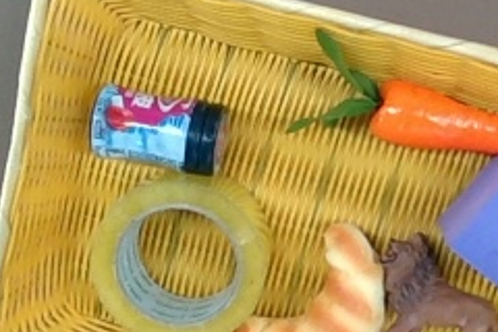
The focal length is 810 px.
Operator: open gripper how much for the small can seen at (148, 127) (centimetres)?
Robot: Width-wise, the small can seen at (148, 127) comes in at 4.1 centimetres.
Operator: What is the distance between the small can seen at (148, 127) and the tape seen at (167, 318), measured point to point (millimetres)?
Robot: The distance separating the small can seen at (148, 127) and the tape seen at (167, 318) is roughly 125 millimetres.
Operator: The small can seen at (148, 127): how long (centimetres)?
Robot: Lengthwise, the small can seen at (148, 127) comes in at around 8.4 centimetres.
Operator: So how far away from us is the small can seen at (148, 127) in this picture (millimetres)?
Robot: From the viewpoint of this photo, the small can seen at (148, 127) is 500 millimetres away.
